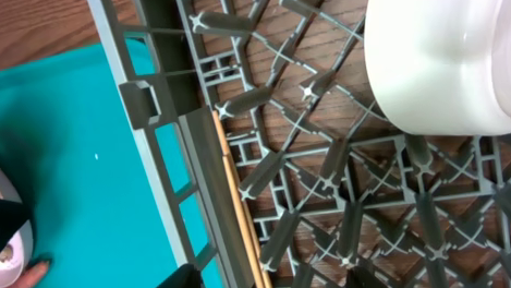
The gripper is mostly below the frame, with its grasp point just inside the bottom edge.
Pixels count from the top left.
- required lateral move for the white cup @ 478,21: right
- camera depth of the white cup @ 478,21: 130 millimeters
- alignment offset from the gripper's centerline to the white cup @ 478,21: 77 millimeters to the right and 62 millimeters up
